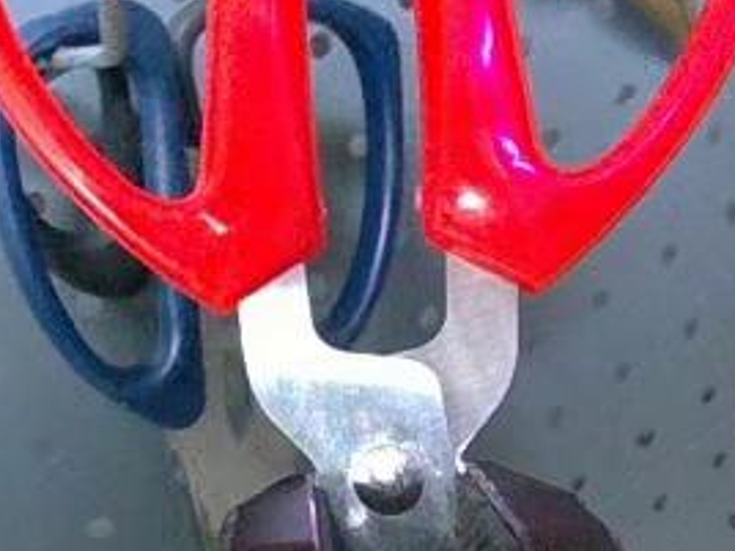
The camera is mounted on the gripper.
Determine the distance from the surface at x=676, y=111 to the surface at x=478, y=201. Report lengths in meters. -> Approximately 0.025 meters.
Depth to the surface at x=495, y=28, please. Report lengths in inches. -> It's 4.0 inches away.
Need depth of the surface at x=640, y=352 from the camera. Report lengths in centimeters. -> Roughly 32.1 centimeters.
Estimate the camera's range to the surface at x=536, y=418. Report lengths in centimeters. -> 30.8 centimeters from the camera.
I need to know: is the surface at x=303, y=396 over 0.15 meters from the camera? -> no
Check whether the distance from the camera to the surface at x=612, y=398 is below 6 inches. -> no
